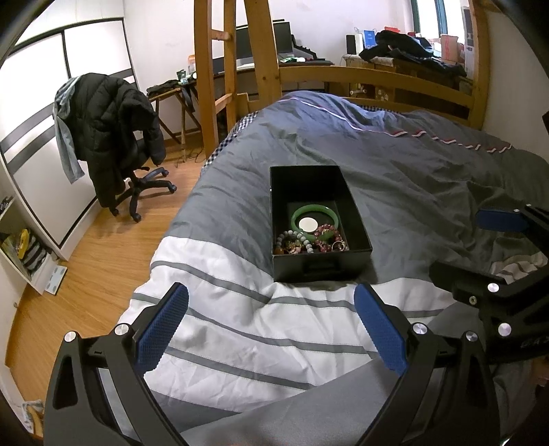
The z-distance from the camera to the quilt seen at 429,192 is 35.5 centimetres.
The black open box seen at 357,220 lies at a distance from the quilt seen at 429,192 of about 24.3 centimetres.
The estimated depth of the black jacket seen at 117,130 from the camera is 83.8 centimetres.
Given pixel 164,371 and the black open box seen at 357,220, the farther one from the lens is the black open box seen at 357,220.
